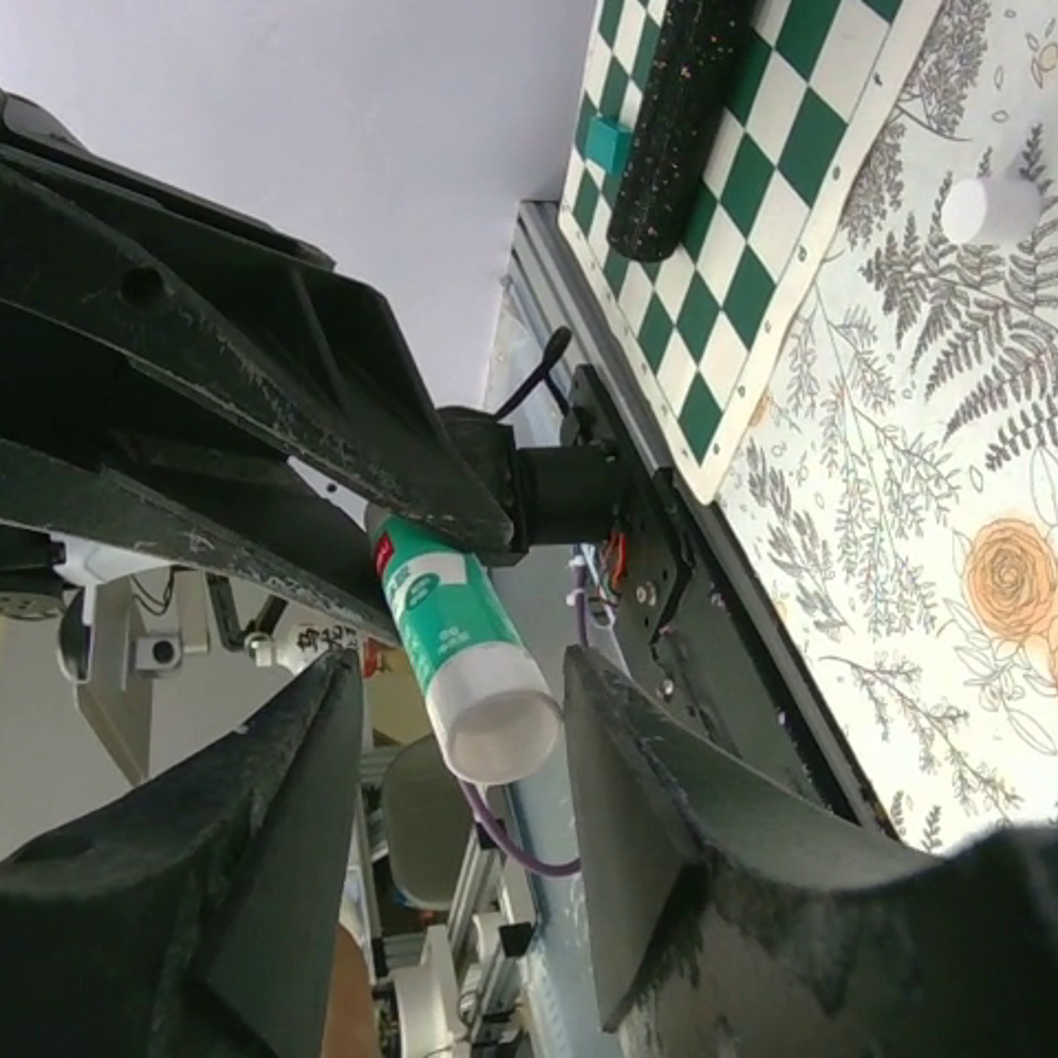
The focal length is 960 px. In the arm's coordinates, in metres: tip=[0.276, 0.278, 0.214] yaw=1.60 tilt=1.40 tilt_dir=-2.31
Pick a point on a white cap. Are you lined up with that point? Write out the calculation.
White cap: at (986, 214)
Spot straight below the gripper: (462, 656)
Gap right in the picture ~ -0.109 m (measured in the arm's xy plane; from this camera angle, the point appears right of the landing spot)
Gap up in the picture ~ 0.097 m
Picture right, in the arm's axes = (cos(yaw), sin(yaw)) = (cos(1.60), sin(1.60)) = (-0.029, 1.000)
Picture up, in the arm's axes = (-sin(yaw), cos(yaw)) = (-1.000, -0.029)
Move = gap right * picture right + gap up * picture up = -0.109 * (-0.029, 1.000) + 0.097 * (-1.000, -0.029) = (-0.094, -0.112) m
Target = tip + move = (0.276, 0.278) + (-0.094, -0.112) = (0.182, 0.166) m
Distance to move = sqrt((-0.094)**2 + (-0.112)**2) = 0.146 m
Lined up (within 0.02 m)? 0.146 >= 0.02, so no
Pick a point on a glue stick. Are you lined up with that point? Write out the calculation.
Glue stick: at (494, 710)
Spot straight below the gripper: (462, 656)
Gap right in the picture ~ 0.007 m
Gap up in the picture ~ -0.007 m
Picture right, in the arm's axes = (cos(yaw), sin(yaw)) = (cos(1.60), sin(1.60)) = (-0.029, 1.000)
Picture up, in the arm's axes = (-sin(yaw), cos(yaw)) = (-1.000, -0.029)
Move = gap right * picture right + gap up * picture up = 0.007 * (-0.029, 1.000) + (-0.007) * (-1.000, -0.029) = (0.007, 0.007) m
Target = tip + move = (0.276, 0.278) + (0.007, 0.007) = (0.283, 0.285) m
Distance to move = sqrt(0.007**2 + 0.007**2) = 0.010 m
Lined up (within 0.02 m)? 0.010 < 0.02, so yes
